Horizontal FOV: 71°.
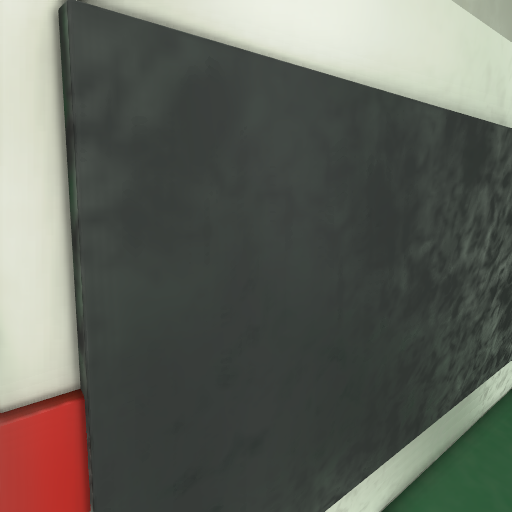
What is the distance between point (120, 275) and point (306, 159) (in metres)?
0.160

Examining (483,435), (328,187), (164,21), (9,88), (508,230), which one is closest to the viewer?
(9,88)

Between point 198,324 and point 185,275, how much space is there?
0.136 ft

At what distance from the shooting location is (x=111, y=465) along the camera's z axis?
24.9 cm

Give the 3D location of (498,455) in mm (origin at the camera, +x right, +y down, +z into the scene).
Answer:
(572, 471, 852)

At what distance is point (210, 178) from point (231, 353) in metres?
0.141

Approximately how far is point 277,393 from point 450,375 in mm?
458

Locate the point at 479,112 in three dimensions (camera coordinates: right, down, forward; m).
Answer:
(0.291, -0.187, 0.471)

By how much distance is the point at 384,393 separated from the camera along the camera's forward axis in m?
0.495

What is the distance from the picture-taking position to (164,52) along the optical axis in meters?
0.192

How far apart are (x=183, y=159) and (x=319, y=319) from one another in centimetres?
20.8

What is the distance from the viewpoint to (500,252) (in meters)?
0.623

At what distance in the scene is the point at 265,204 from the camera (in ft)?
0.872

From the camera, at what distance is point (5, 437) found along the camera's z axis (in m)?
0.209

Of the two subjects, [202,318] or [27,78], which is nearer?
[27,78]

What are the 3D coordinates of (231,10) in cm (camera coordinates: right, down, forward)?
(-1.5, -15.5, 22.8)

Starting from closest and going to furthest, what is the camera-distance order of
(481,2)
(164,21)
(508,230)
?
(164,21)
(481,2)
(508,230)

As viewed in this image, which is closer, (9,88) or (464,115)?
(9,88)

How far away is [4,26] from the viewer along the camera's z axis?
165 millimetres

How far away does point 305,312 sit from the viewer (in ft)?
1.094

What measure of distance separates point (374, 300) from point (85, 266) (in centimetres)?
30.9

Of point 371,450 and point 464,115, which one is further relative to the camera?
point 371,450

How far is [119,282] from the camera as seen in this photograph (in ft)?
0.702
